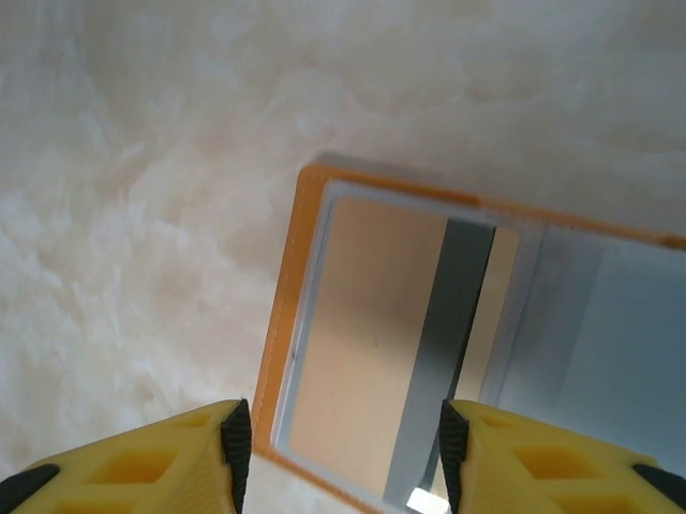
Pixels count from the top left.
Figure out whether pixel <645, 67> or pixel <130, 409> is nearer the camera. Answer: pixel <645, 67>
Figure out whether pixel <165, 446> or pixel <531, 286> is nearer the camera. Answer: pixel <165, 446>
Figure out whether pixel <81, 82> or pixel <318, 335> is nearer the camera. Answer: pixel <318, 335>
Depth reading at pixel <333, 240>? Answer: 13.3 cm
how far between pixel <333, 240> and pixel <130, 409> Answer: 13.4 cm
